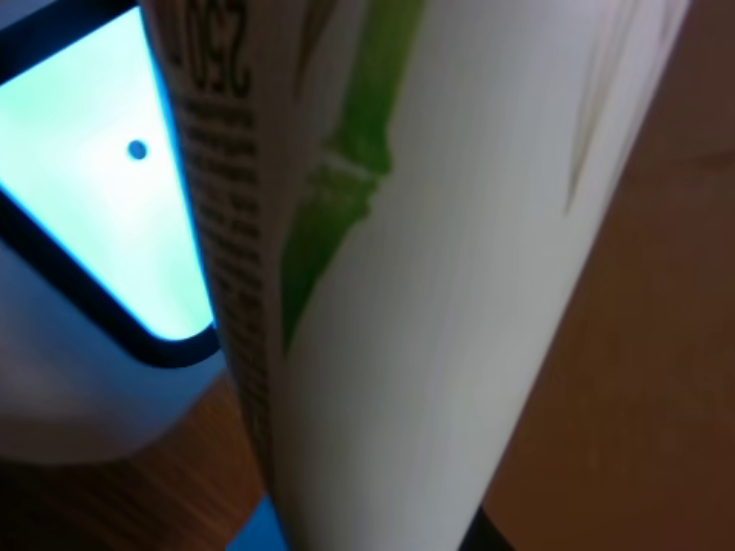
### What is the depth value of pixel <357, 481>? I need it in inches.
2.6

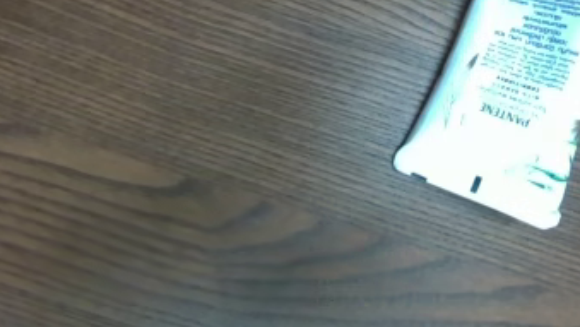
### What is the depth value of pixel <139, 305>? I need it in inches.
10.9

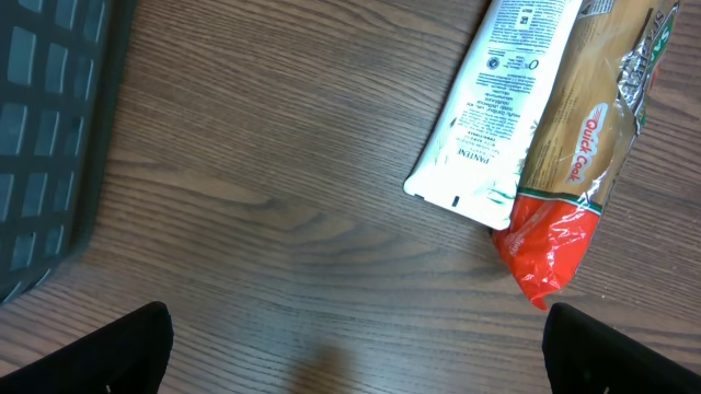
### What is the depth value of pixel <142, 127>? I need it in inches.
10.7

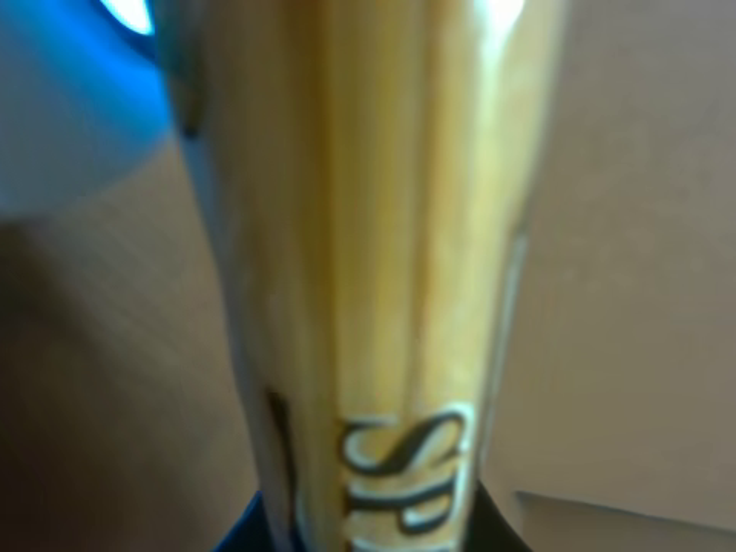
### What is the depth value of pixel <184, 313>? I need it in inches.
7.1

